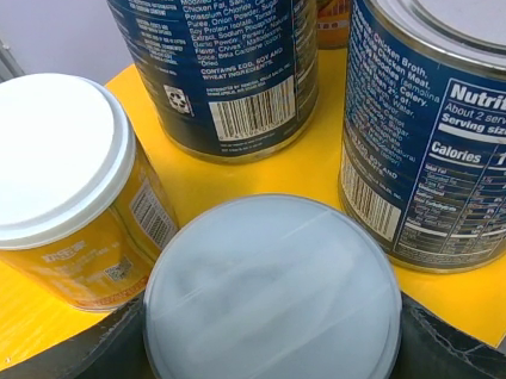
In an upside-down mirrored copy of this picture, flipped only top to bottom, which half holds the short yellow-labelled can near (x=42, y=174): right or left?
(a) left
(b) right

(a)

Splitting the image with a vertical line between the wide can near (x=492, y=70) and the pale lid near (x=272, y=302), is the pale lid in the right or left part?
(a) left
(b) right

(a)

If the robot pushed the pale lid sideways toward the short yellow-labelled can near (x=42, y=174), would it push to the left or right, as seen by the camera?
(a) right
(b) left

(b)

To set a cup at the far right of the pair in the image, next to which object should it go, the blue can near (x=220, y=35) or the wide can near (x=492, y=70)?
(a) the wide can
(b) the blue can

(a)

